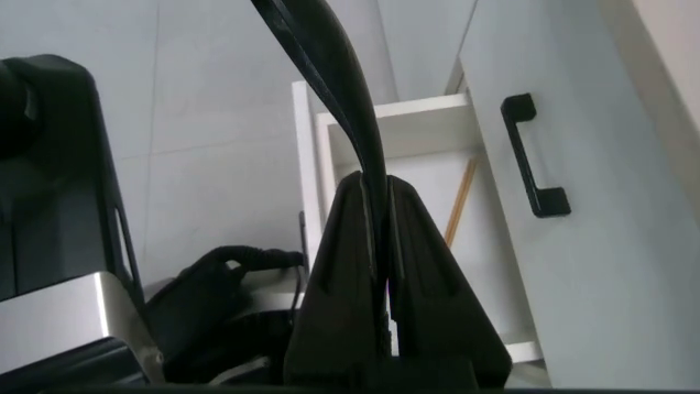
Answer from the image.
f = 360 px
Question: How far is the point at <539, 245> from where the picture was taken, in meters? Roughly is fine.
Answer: Approximately 0.32 m.

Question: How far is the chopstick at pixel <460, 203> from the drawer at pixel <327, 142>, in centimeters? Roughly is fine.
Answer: Approximately 24 cm.

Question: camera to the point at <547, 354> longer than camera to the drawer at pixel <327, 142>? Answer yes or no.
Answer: No.

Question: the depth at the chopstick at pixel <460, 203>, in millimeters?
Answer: Approximately 566 mm.

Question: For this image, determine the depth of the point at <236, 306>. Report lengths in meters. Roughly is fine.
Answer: Approximately 0.65 m.

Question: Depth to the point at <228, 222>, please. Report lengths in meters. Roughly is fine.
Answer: Approximately 0.95 m.

